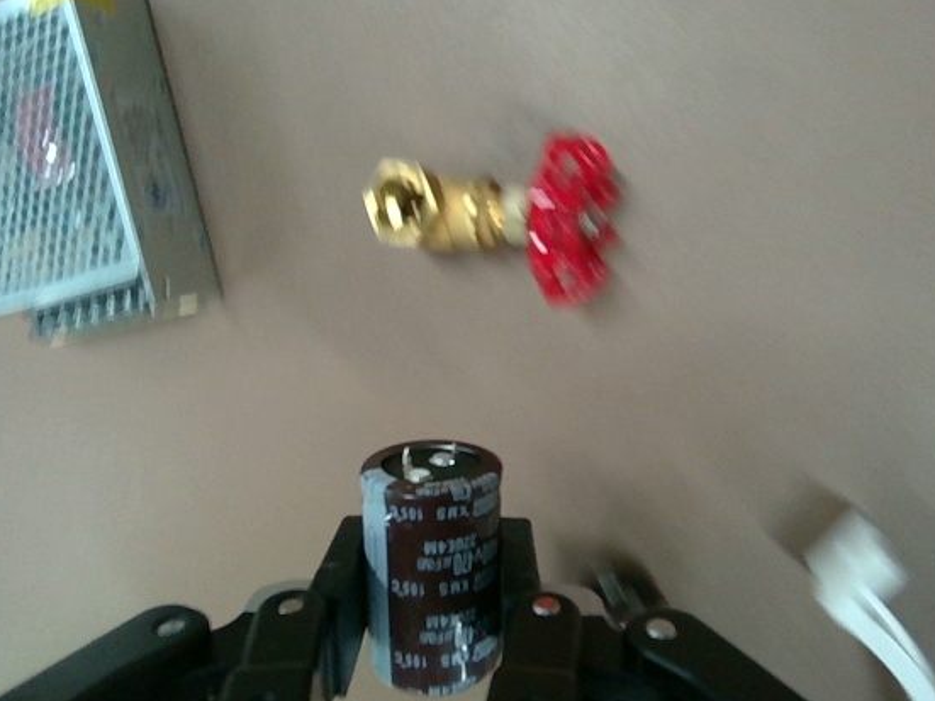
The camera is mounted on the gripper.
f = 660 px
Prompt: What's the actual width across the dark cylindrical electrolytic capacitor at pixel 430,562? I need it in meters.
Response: 0.026 meters

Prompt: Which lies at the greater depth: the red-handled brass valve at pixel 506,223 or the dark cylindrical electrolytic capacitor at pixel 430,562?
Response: the red-handled brass valve

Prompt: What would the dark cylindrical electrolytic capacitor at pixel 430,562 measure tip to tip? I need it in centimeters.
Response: 5.1 centimeters

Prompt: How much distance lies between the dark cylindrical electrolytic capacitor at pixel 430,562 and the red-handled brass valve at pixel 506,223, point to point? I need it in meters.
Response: 0.115 meters

